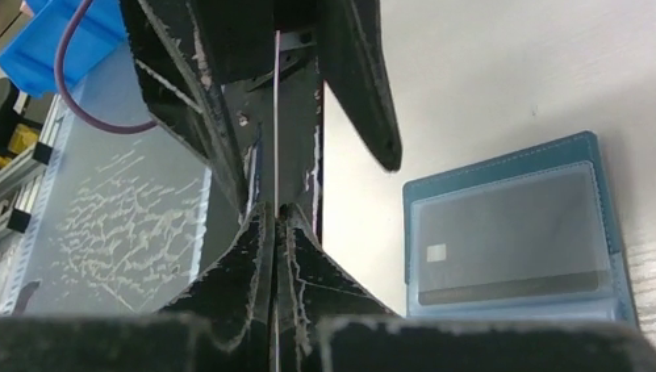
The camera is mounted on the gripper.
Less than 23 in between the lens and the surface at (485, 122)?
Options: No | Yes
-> Yes
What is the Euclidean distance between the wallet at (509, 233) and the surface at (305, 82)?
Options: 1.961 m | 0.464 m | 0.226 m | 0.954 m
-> 0.226 m
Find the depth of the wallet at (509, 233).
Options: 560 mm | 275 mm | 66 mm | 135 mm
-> 275 mm
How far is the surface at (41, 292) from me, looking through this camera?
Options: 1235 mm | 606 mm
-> 606 mm
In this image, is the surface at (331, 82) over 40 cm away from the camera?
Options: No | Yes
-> No
